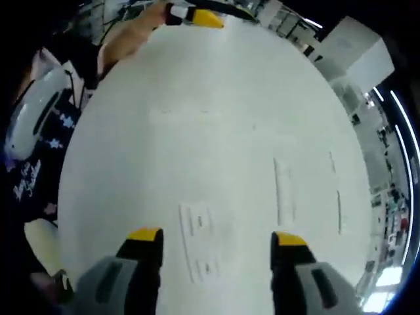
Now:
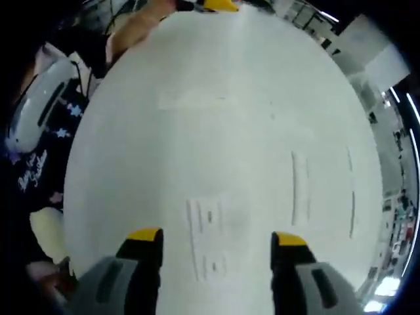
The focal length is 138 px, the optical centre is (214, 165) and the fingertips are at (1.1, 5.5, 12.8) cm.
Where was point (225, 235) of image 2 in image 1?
[215, 238]
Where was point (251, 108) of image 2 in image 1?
[234, 120]
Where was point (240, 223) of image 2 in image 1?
[228, 226]
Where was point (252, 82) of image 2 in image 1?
[235, 95]
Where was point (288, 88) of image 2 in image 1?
[270, 99]
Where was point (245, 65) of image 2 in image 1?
[228, 78]
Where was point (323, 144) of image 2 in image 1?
[305, 150]
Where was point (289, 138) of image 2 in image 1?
[271, 147]
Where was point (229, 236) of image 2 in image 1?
[219, 239]
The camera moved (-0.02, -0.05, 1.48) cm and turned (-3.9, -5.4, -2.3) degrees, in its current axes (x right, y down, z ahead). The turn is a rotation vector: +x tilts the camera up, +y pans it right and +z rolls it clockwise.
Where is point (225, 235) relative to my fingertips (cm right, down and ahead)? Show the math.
Match in image 1: (215, 238)
Lens distortion: small
Without the rotation = (215, 238) rotated by (3.9, 5.4, 2.3) degrees = (225, 227)
Parallax in y = 227 - 235 = -8 px, too small to triangulate
Depth ≈ 13.6 cm
Right of the camera ≈ 1.2 cm
Down from the camera ≈ 7.6 cm
Offset = (right, down, depth) - fingertips = (1.2, 7.6, 13.6) - (1.1, 5.5, 12.8) = (0.1, 2.1, 0.8) cm
Between the fingers? no
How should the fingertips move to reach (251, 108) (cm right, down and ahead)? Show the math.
Match in image 1: (234, 120)
Lens distortion: small
Without the rotation = (234, 120) rotated by (3.9, 5.4, 2.3) degrees = (250, 110)
Parallax in y = 110 - 108 = 2 px, too small to triangulate
Depth ≈ 17.9 cm
Right of the camera ≈ 5.1 cm
Down from the camera ≈ -8.0 cm
Offset = (right, down, depth) - fingertips = (5.1, -8.0, 17.9) - (1.1, 5.5, 12.8) = (4.0, -13.5, 5.1) cm
Between the fingers? no
